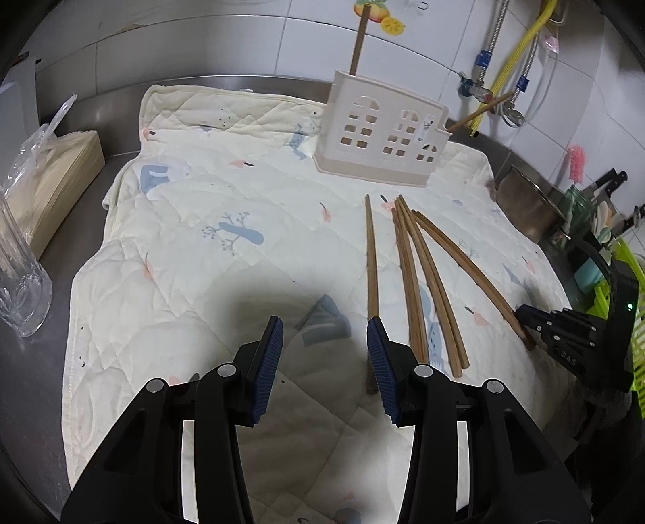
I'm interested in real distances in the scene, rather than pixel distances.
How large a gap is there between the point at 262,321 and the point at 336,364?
0.199 ft

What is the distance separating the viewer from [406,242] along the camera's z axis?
0.260 meters

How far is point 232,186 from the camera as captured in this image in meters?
0.265

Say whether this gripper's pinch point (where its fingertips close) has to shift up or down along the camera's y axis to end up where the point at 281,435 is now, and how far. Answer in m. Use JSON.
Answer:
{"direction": "down", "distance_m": 0.070}

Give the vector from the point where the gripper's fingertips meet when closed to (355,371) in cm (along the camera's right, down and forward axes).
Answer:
(2.1, 4.3, 3.0)

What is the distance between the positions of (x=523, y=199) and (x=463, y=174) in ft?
0.531

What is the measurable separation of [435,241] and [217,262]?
0.246 meters

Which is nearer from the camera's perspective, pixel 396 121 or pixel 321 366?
pixel 321 366

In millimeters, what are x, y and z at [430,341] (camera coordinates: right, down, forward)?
(90, 69, 190)

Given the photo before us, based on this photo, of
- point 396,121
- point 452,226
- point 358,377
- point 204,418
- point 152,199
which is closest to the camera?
point 204,418

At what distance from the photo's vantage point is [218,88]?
283 millimetres

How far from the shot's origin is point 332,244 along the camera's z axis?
0.241 m

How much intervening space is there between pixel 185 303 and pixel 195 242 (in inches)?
2.47

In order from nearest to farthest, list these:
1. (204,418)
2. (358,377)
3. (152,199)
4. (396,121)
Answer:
(204,418) < (358,377) < (152,199) < (396,121)

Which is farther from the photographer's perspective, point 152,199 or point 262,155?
point 262,155

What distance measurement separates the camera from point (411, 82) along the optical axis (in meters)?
0.366

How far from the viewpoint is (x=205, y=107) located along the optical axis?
0.929 feet

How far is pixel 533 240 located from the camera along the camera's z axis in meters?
0.388

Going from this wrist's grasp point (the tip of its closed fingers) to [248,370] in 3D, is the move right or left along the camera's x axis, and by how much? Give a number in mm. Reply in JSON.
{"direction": "left", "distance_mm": 27}

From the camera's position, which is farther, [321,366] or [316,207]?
[316,207]

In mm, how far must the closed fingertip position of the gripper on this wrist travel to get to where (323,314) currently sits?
57

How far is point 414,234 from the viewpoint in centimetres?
27.3

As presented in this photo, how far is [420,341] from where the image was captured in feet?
0.597

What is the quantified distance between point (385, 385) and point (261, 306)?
11.8 cm

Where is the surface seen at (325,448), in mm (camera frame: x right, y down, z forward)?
(1, 114, 120)

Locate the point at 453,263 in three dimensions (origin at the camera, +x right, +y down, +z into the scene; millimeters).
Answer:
(151, 3, 266)

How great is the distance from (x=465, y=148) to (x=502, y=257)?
310 mm
